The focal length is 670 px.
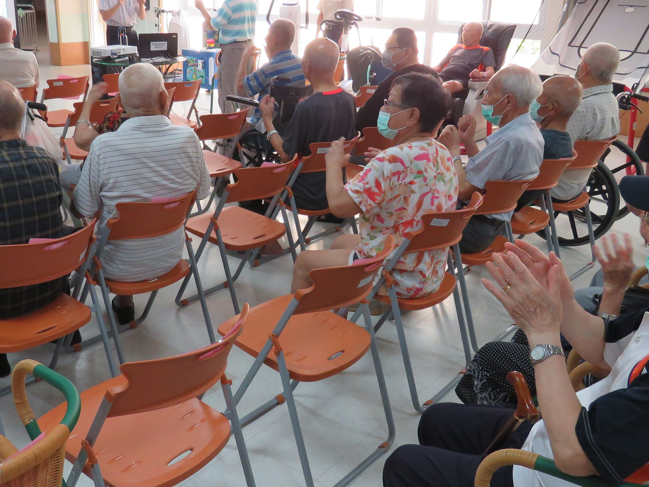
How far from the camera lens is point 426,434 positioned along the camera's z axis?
6.41 feet

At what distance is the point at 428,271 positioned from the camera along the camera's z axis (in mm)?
2723

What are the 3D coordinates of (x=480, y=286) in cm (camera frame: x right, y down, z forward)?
(90, 25, 400)

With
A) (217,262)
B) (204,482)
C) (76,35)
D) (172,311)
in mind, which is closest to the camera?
(204,482)

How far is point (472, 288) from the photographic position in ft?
13.0

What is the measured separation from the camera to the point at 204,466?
84.2 inches

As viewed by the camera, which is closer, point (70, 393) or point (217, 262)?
point (70, 393)

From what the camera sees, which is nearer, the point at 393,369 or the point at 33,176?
the point at 33,176

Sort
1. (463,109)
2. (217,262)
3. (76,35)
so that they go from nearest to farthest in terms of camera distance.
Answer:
(217,262), (463,109), (76,35)

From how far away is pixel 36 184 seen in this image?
2405mm

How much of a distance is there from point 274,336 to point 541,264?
0.86 m

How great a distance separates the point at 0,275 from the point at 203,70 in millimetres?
7505

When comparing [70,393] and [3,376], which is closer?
[70,393]

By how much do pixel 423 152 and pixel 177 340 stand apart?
4.91ft

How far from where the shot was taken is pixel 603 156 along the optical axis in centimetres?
461

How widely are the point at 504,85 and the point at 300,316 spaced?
5.61ft

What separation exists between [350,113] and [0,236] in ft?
7.21

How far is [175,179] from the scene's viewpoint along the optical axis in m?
2.86

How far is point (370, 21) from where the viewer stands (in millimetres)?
10699

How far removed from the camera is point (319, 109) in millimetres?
3756

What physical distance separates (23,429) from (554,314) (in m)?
2.03

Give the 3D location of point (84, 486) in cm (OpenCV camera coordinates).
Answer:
(-83, 84, 226)

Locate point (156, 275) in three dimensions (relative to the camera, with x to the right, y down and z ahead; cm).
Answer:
(-72, 13, 281)
